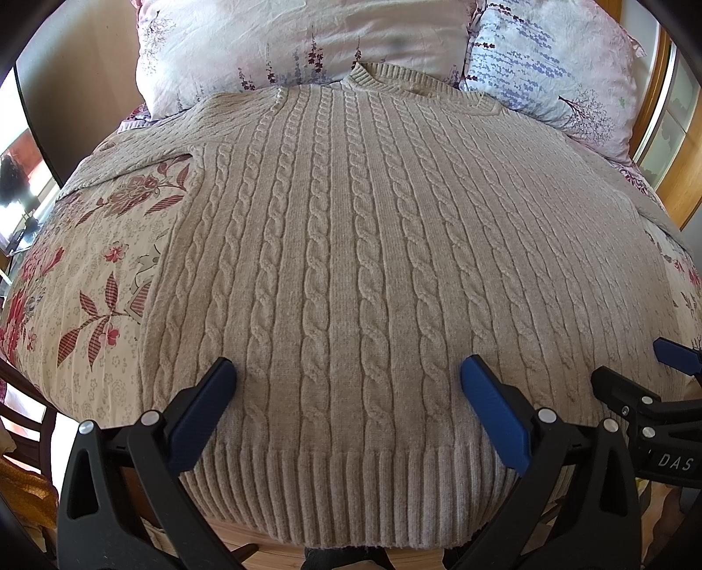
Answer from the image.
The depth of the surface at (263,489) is 8.2 centimeters.
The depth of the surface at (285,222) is 15.4 centimeters.
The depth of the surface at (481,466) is 8.4 centimeters.
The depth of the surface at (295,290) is 12.9 centimeters.
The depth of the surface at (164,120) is 30.5 centimeters.
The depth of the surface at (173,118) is 29.9 centimeters.
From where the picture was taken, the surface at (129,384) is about 10.4 centimeters away.
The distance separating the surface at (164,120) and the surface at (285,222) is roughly 39.1 centimeters.
